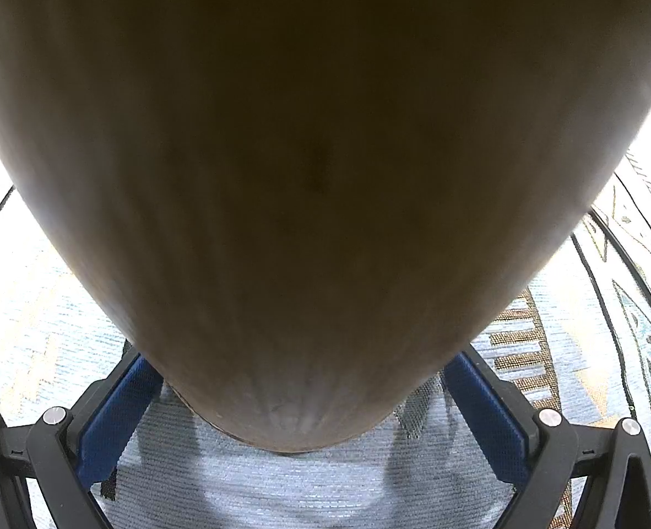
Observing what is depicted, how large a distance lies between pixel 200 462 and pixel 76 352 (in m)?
0.064

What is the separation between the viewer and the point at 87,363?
10.0cm

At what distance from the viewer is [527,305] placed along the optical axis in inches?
4.84

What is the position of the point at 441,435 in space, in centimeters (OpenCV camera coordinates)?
(4.2, 6.1, 10.5)

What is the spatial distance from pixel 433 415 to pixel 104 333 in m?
0.124

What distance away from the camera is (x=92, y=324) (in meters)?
0.108

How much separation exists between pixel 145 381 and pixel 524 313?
0.143 m

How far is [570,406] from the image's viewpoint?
0.331ft

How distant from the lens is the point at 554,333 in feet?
0.388

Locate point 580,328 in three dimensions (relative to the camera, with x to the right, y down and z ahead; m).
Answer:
(0.117, 0.031, 0.121)

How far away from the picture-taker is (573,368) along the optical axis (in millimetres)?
109

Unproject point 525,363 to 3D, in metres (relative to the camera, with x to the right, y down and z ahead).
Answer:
(0.076, 0.038, 0.108)

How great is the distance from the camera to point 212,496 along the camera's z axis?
81mm

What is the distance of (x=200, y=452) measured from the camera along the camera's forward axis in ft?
0.298

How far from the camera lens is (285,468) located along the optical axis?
3.62 inches
